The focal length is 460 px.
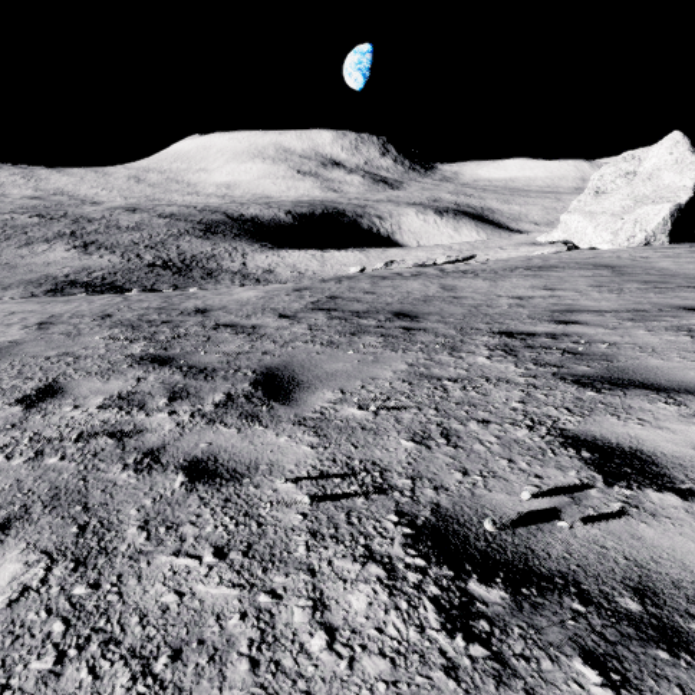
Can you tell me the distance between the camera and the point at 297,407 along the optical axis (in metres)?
3.22

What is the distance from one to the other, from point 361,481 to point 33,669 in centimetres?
129

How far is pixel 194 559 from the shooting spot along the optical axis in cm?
175

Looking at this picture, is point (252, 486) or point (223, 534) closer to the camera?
point (223, 534)

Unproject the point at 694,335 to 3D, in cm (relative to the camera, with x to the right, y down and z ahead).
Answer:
(349, -14, 462)

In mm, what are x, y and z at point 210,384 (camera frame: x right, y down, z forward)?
(-1143, 291, 3866)

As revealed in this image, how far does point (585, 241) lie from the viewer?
73.9 feet

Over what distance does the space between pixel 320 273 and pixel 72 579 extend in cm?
5138

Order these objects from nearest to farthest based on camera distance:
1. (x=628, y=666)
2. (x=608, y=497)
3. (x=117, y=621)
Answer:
(x=628, y=666)
(x=117, y=621)
(x=608, y=497)

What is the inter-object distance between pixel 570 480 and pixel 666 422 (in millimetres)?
880

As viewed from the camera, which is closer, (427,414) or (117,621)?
(117,621)

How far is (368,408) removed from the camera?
10.2 feet

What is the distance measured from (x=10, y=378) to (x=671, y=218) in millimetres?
25107

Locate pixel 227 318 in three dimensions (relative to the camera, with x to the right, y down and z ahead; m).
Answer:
(-2.04, -0.53, 7.80)

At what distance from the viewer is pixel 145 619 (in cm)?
149

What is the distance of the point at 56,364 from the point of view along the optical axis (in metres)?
4.91

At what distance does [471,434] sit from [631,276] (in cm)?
1060

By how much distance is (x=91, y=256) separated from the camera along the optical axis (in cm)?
5932

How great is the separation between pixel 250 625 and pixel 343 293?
398 inches

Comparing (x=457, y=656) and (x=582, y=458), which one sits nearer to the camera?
(x=457, y=656)

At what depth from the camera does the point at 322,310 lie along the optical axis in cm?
832

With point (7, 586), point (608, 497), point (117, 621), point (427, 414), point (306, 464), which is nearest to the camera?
point (117, 621)

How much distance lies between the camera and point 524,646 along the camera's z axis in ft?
4.37
